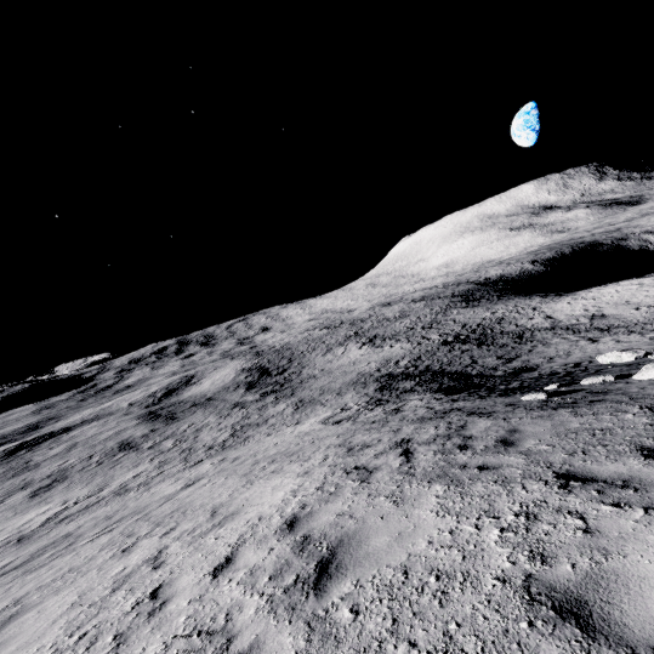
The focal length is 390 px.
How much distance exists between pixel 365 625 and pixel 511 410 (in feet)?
24.7

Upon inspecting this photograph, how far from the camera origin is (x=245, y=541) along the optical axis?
6149mm

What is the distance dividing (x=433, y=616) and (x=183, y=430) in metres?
37.4

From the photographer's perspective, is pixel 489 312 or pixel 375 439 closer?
pixel 375 439

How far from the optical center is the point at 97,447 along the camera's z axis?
1585 inches

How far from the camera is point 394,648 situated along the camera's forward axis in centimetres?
304

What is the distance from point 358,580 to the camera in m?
4.07

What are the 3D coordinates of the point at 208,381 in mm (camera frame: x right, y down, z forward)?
(-21755, 10227, 69498)

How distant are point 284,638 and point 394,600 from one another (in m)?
1.09

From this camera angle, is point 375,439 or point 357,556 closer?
point 357,556

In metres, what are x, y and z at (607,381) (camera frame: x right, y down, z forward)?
(7.70, 1.55, 11.14)

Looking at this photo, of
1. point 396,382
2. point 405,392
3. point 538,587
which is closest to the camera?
point 538,587

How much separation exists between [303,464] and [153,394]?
70421mm

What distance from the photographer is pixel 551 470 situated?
5171 mm

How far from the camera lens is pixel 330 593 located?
4011mm

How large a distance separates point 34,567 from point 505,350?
3478 centimetres

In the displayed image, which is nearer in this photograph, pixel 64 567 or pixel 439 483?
pixel 439 483

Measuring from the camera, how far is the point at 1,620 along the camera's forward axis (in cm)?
697

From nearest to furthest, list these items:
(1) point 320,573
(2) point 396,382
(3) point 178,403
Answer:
(1) point 320,573, (2) point 396,382, (3) point 178,403

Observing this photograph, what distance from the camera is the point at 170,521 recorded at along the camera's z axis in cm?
993

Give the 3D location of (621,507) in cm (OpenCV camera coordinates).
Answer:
(278, 173, 382)

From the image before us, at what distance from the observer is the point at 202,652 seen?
378 centimetres

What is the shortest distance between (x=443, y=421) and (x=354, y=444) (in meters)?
2.57
